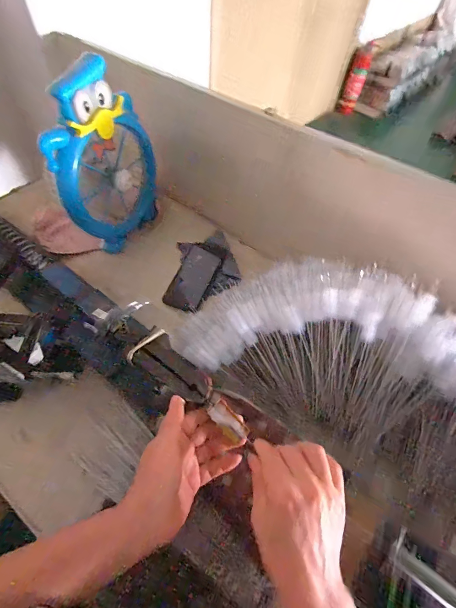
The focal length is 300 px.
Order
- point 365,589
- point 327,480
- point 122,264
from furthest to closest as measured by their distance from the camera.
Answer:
point 122,264
point 365,589
point 327,480

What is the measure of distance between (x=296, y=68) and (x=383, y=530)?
8.016ft

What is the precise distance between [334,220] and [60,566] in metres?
0.752

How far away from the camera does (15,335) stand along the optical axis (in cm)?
46.2

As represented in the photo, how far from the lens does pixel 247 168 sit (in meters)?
0.721

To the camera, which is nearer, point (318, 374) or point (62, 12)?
point (318, 374)

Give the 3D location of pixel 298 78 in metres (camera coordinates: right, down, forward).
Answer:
(0.473, -1.510, 2.079)

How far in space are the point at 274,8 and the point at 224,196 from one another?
1596mm

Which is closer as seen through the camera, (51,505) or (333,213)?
(51,505)

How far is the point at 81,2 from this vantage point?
2.556ft

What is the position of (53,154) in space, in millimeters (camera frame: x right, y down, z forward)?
(-281, -240, 492)

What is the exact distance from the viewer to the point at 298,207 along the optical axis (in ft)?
2.436

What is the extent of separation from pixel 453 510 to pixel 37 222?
0.913 m

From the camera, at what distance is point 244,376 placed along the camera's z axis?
0.480m

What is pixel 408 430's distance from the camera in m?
0.439

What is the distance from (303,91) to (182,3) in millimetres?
1352

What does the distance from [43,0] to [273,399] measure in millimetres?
952

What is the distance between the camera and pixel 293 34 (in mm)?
1812

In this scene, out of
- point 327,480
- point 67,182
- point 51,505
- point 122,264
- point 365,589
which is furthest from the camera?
point 122,264

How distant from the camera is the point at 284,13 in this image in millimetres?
1695

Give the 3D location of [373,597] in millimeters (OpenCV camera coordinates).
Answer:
(173, 349, 358)

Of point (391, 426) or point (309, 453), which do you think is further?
point (391, 426)

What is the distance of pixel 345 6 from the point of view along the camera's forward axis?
190.5 centimetres
